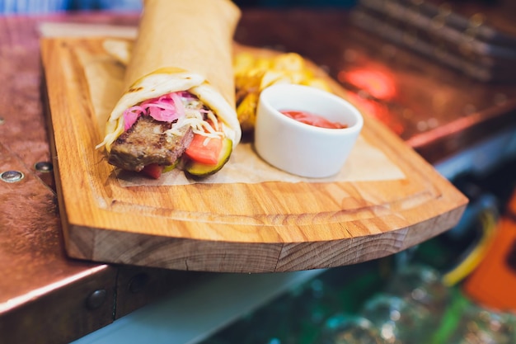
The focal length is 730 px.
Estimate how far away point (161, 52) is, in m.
0.51
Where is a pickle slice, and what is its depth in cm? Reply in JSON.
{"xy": [210, 168], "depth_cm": 46.6}
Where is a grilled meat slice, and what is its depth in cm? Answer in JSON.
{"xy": [148, 144], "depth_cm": 43.9}
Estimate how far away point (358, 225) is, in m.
0.47
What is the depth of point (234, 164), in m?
0.50
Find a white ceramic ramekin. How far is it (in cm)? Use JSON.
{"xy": [303, 136], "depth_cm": 49.9}
